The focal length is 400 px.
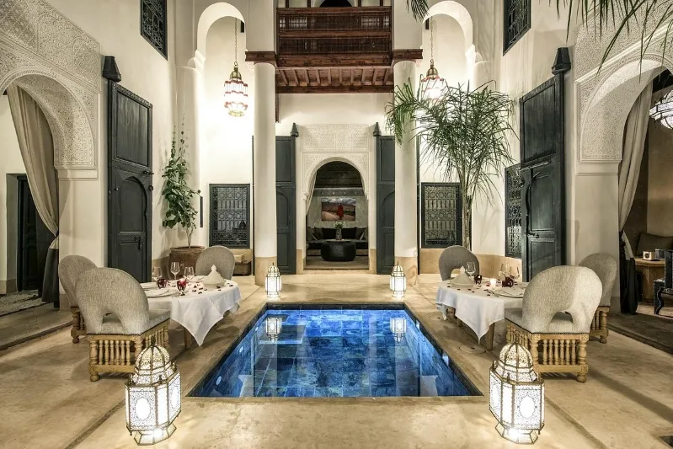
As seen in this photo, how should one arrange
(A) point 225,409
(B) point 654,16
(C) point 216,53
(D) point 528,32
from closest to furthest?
(A) point 225,409 → (B) point 654,16 → (D) point 528,32 → (C) point 216,53

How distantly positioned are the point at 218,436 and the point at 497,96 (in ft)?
20.9

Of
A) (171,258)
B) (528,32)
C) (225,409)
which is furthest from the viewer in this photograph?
(171,258)

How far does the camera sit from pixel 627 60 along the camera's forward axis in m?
4.23

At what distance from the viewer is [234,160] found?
30.4 ft

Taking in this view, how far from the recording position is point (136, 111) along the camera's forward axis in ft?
20.0

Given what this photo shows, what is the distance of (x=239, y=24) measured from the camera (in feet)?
30.2

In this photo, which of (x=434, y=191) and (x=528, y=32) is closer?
(x=528, y=32)

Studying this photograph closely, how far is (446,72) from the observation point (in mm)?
9148

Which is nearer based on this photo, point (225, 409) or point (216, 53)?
point (225, 409)

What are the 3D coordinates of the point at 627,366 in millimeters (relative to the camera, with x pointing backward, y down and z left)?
(-3414, 1220, -2506)

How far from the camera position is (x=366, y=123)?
377 inches

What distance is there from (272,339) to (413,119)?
378cm

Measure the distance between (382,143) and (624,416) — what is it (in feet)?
24.8

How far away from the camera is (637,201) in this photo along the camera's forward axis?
6.76 metres

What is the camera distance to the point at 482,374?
322 centimetres

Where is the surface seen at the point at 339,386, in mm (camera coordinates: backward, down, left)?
(-3295, 1346, -21)

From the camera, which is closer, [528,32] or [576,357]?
[576,357]

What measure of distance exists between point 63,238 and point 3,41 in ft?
8.30

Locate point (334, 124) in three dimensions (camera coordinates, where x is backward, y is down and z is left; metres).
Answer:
(-9.55, -2.42, 0.04)

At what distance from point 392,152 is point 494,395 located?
7544mm

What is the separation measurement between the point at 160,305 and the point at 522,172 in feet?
18.1

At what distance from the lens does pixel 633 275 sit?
503cm
